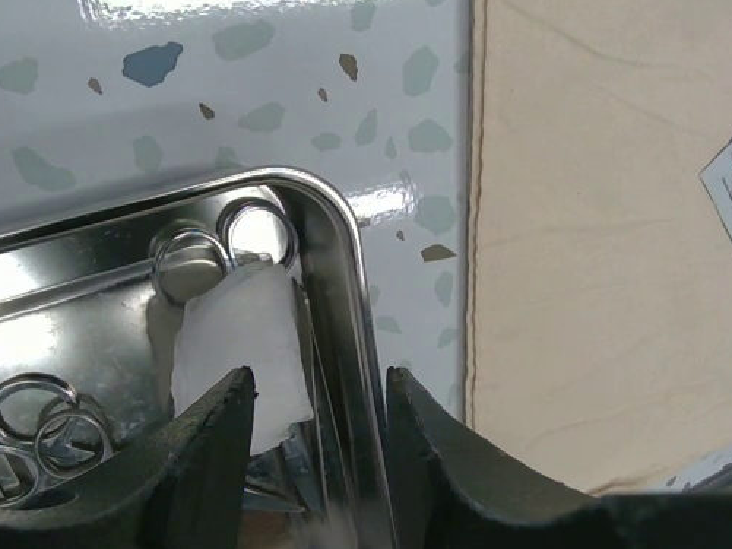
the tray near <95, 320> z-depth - 19.3 centimetres
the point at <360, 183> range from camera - 22.3 centimetres
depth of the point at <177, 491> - 7.5 centimetres
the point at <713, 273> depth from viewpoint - 34.3 centimetres
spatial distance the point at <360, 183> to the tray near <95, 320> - 10.9 centimetres
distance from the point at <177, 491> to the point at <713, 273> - 35.7 centimetres
